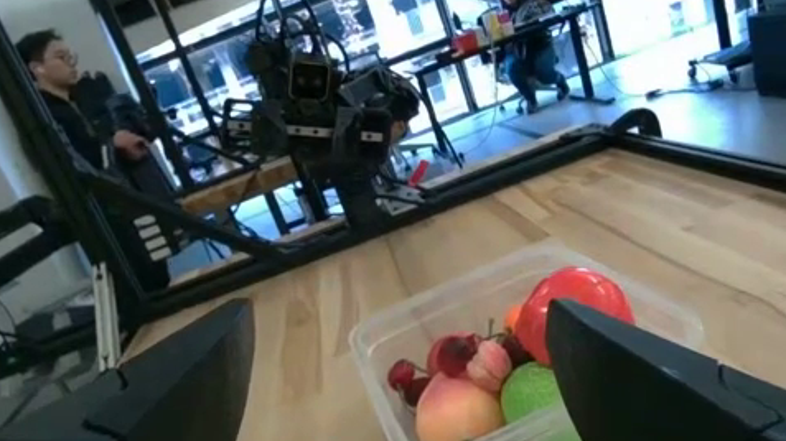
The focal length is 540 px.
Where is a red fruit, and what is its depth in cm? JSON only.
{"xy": [402, 372], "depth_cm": 37.7}
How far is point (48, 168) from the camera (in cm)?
71.5
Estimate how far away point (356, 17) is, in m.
4.237
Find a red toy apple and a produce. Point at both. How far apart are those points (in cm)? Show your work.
Red toy apple: at (577, 283), depth: about 30.2 cm
Produce: at (457, 412), depth: about 30.6 cm
Offset in the image plane: about 10.0 cm
Depth offset = 30.6 - 30.2 = 0.4 cm
Total distance = sqrt(offset in the image plane^2 + depth offset^2) = sqrt(10.0^2 + 0.4^2) = 10.0 cm
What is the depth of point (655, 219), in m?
0.523
